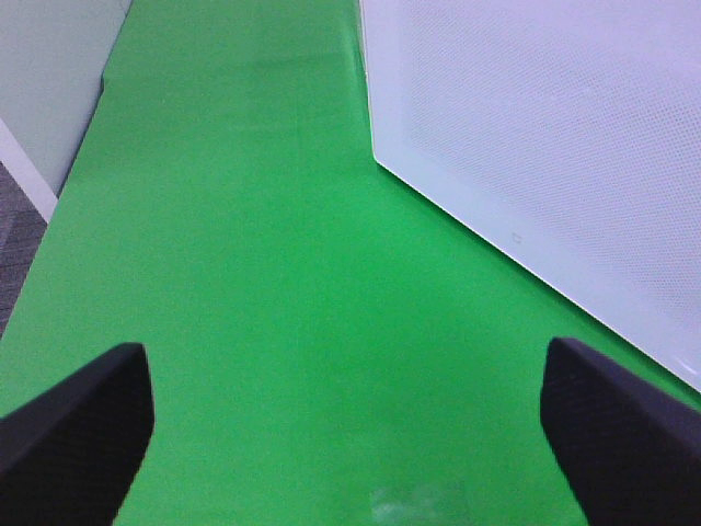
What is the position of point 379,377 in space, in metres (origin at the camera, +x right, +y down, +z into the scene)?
(0.023, 0.101, 0.394)

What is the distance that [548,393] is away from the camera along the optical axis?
0.391ft

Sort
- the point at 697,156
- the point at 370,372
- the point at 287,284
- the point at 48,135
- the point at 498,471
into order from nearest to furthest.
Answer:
the point at 697,156 < the point at 498,471 < the point at 370,372 < the point at 287,284 < the point at 48,135

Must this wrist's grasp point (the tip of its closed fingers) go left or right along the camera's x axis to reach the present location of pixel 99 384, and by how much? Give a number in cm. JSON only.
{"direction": "left", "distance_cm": 4.4}

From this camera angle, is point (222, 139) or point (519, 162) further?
point (222, 139)

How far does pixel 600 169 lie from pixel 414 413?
0.654 feet

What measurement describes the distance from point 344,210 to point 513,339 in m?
0.197

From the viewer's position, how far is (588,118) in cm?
31.8

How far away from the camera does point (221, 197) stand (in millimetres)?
548

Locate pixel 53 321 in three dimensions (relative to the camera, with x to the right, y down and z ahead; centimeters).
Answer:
(-25.0, 7.0, 46.2)

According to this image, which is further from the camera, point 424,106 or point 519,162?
point 424,106

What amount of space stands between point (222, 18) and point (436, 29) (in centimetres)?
53.4

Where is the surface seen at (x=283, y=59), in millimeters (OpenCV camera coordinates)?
(-86, -237, 716)

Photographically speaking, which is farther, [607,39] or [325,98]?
[325,98]

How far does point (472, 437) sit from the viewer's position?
1.173ft

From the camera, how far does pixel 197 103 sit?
668 millimetres

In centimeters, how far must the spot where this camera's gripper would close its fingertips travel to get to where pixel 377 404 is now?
27.3

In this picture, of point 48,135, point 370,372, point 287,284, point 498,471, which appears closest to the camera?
point 498,471

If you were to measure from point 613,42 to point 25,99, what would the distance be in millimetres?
542

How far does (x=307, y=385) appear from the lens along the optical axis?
39.6cm

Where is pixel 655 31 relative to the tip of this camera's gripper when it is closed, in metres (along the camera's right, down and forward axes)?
(0.147, -0.131, 0.141)

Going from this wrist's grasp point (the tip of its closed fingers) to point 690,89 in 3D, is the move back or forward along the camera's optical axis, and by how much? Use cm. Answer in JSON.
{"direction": "forward", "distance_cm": 14.2}

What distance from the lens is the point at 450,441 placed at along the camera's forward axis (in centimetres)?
35.7

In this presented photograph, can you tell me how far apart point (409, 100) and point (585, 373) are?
37.5 centimetres

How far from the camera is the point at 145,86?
709mm

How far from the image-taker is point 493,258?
18.05 inches

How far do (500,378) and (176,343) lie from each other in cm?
24.9
